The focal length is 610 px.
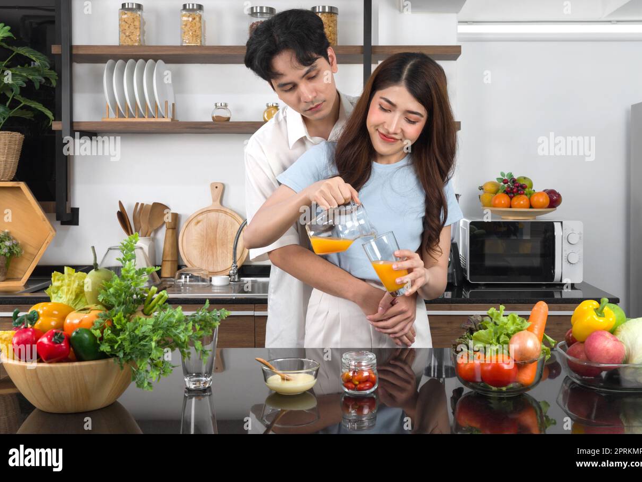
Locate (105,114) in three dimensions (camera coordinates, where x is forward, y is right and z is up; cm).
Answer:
(336, -118, 69)

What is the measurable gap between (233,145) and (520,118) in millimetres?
1618

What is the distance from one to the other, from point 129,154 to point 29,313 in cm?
239

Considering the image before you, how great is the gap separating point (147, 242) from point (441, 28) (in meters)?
1.92

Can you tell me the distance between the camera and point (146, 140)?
3.40 meters

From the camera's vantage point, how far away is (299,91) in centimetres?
171

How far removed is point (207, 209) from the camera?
338 centimetres

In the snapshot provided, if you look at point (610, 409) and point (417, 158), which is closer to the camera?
point (610, 409)

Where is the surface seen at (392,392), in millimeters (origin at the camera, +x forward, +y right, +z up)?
(1266, 149, -314)

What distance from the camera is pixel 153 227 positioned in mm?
3388

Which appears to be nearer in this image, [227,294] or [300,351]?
[300,351]

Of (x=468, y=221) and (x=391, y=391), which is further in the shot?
(x=468, y=221)

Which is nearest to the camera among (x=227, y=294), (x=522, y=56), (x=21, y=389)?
(x=21, y=389)

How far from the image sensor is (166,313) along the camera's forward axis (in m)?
1.14

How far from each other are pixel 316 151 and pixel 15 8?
99.3 inches

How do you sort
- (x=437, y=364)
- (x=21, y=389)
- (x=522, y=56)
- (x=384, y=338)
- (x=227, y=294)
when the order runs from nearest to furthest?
(x=21, y=389) → (x=437, y=364) → (x=384, y=338) → (x=227, y=294) → (x=522, y=56)

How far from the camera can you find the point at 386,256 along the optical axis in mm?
1420

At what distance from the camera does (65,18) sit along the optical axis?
308cm

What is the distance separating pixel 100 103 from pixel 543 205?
240 centimetres

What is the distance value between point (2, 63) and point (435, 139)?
2410mm

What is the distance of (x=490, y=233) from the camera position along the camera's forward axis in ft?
9.75

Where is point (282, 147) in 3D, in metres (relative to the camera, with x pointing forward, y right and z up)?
(1.91, -0.12, 0.29)

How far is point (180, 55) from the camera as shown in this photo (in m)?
3.08
